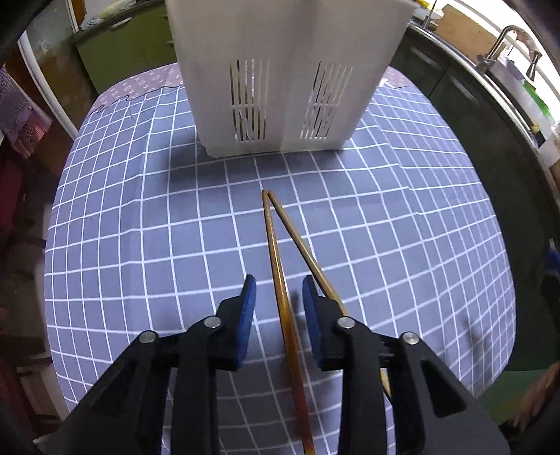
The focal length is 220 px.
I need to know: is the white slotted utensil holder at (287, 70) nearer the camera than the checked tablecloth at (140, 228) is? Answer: Yes
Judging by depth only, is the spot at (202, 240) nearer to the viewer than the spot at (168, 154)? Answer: Yes
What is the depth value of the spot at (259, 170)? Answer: The spot at (259, 170) appears at a camera distance of 18.2 centimeters.
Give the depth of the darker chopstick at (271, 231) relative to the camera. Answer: The camera is separated from the darker chopstick at (271, 231) by 16.3 centimeters.
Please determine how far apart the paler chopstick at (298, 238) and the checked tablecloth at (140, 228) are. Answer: The actual distance between the paler chopstick at (298, 238) and the checked tablecloth at (140, 228) is close to 13.1 centimeters.
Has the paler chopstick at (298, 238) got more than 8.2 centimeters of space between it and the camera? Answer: Yes
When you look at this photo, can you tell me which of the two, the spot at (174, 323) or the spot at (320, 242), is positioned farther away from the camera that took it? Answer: Of the spot at (174, 323) and the spot at (320, 242), the one with the larger depth is the spot at (320, 242).
